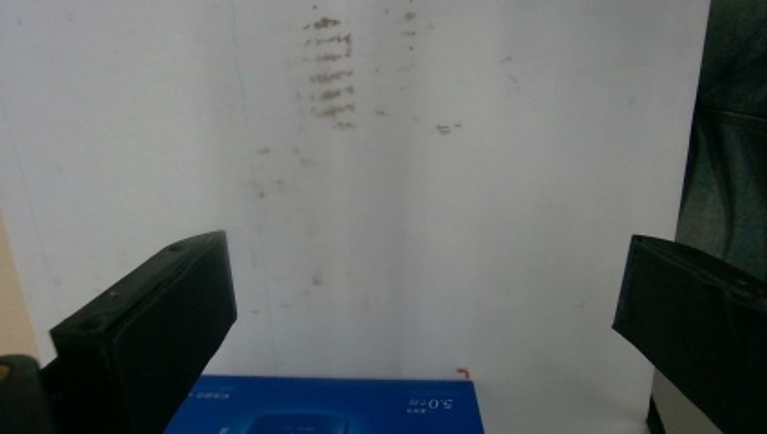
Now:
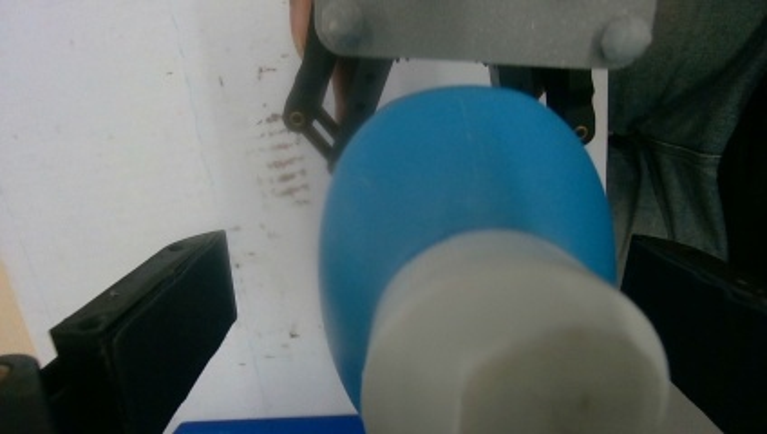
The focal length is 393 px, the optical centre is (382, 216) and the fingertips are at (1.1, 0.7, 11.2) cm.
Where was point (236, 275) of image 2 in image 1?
[258, 206]
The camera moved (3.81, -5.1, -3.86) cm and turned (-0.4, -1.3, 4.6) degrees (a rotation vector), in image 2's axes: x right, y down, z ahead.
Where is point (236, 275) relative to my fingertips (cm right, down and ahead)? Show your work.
Match in image 1: (258, 206)
Lens distortion: small
With the camera's turn undone = (258, 206) rotated by (0.4, 1.3, -4.6) degrees = (267, 213)
Disparity in y = 213 − 275 = -62 px
Pixels from centre = 213 − 216 = -3 px
Depth = (focal length × move down − pixels from centre × move ahead) ÷ disparity = (393 × (-5.1) − (-3) × (-3.86)) ÷ (-62) = (-2004.3 − 11.58) ÷ (-62) = -2015.88 ÷ (-62) = 32.5 cm
Right of the camera = (x − centre x) × depth ÷ focal length = (236 − 382) × 32.5 ÷ 393 = -12.1 cm
Down from the camera = (y − centre y) × depth ÷ focal length = (275 − 216) × 32.5 ÷ 393 = 4.9 cm
Offset = (right, down, depth) − fingertips = (-12.1, 4.9, 32.5) − (1.1, 0.7, 11.2) = (-13.2, 4.2, 21.3) cm
Would closing now pinch that exact spot? no
